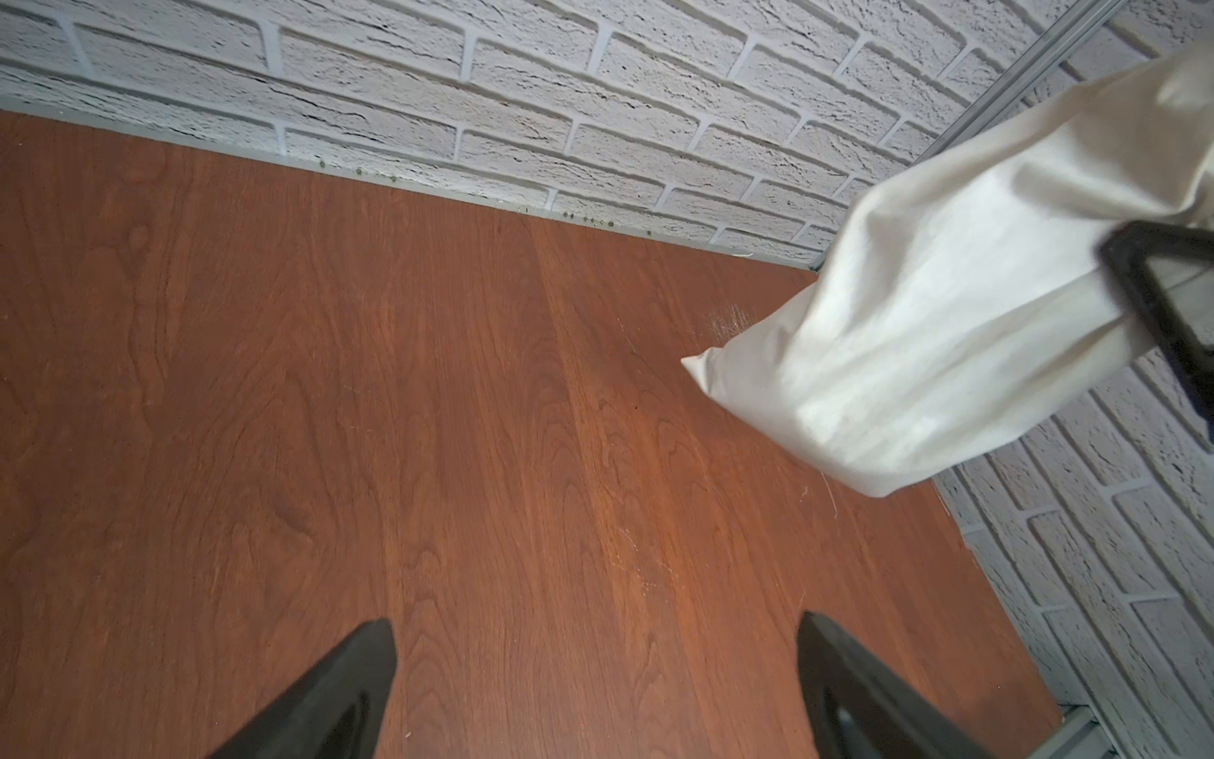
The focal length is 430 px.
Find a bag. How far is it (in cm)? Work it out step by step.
Position in the image: (963, 317)
Edge pixels: (927, 161), (1054, 410)
Size in pixels = √((1054 - 927)² + (410 - 161)²) = 280 px
True size ≈ 13.3 cm
Distance = focal length × true size / size in pixels = 430 × 13.3 / 280 = 20.4 cm
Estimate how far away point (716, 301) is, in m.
0.66
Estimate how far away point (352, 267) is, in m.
0.43
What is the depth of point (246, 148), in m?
0.47
